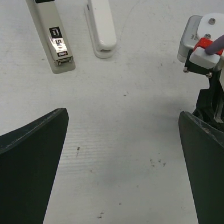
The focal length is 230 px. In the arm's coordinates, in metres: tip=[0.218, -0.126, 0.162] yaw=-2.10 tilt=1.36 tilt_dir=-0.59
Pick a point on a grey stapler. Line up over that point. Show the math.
Grey stapler: pixel (48, 24)
Going straight down, the gripper lands at: (93, 154)
Gap right in the picture ≈ -0.078 m
Gap up in the picture ≈ 0.150 m
Picture right, in the arm's axes = (cos(yaw), sin(yaw)) = (cos(-2.10), sin(-2.10)) = (-0.505, -0.863)
Picture up, in the arm's axes = (-sin(yaw), cos(yaw)) = (0.863, -0.505)
Move = gap right * picture right + gap up * picture up = -0.078 * (-0.505, -0.863) + 0.150 * (0.863, -0.505) = (0.169, -0.008) m
Target = tip + move = (0.218, -0.126) + (0.169, -0.008) = (0.387, -0.134) m
Distance to move = sqrt(0.169^2 + (-0.008)^2) = 0.169 m
Lined up before moving (within 0.02 m)? 0.169 >= 0.02, so no
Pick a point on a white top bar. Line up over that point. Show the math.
White top bar: pixel (101, 19)
Going straight down, the gripper lands at: (93, 154)
Gap right in the picture ≈ -0.011 m (as if seen from straight overhead; perspective puts the point's pixel right of the landing spot)
Gap up in the picture ≈ 0.177 m
Picture right, in the arm's axes = (cos(yaw), sin(yaw)) = (cos(-2.10), sin(-2.10)) = (-0.505, -0.863)
Picture up, in the arm's axes = (-sin(yaw), cos(yaw)) = (0.863, -0.505)
Move = gap right * picture right + gap up * picture up = -0.011 * (-0.505, -0.863) + 0.177 * (0.863, -0.505) = (0.158, -0.080) m
Target = tip + move = (0.218, -0.126) + (0.158, -0.080) = (0.376, -0.206) m
Distance to move = sqrt(0.158^2 + (-0.080)^2) = 0.177 m
Lined up before moving (within 0.02 m)? 0.177 >= 0.02, so no
